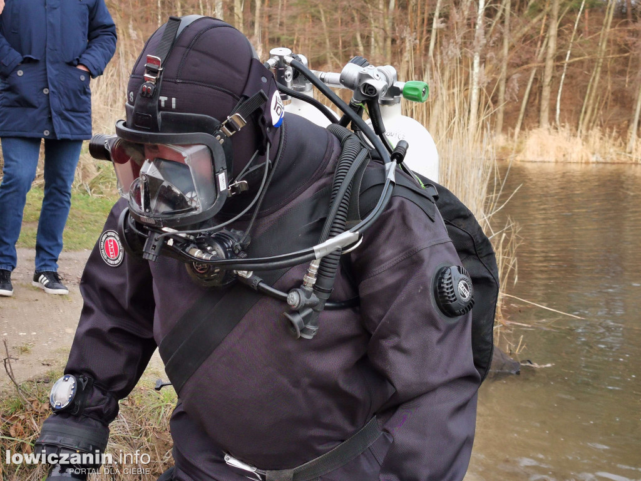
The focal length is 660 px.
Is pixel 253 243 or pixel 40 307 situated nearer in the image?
pixel 253 243

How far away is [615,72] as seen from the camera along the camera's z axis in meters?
22.2

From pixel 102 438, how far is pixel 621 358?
4069 mm

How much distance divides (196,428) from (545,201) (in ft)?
29.8

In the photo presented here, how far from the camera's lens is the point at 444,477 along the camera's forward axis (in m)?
1.44

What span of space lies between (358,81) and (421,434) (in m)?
0.87

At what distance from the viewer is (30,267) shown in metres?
4.39

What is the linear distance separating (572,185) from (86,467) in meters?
11.2

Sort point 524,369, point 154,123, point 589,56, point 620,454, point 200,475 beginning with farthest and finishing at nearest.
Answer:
point 589,56 > point 524,369 > point 620,454 > point 200,475 > point 154,123

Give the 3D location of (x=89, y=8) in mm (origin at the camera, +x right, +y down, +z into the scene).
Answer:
(-1396, -1404, 3980)

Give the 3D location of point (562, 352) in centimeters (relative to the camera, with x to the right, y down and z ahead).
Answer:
(178, 83, 485)

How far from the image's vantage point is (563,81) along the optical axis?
72.3 ft

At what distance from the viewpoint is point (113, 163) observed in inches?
65.4

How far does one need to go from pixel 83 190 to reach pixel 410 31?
3.86 m

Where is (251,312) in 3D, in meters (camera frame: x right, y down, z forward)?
(-0.16, 0.16, 1.49)

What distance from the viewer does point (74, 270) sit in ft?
15.1

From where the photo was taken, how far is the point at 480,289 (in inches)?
67.0

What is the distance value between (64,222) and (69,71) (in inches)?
35.3

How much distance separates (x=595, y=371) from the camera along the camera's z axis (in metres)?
4.56

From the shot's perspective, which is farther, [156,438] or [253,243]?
[156,438]

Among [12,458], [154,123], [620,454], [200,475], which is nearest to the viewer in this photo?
[154,123]

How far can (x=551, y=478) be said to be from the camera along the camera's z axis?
3.47 metres

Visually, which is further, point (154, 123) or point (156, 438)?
point (156, 438)
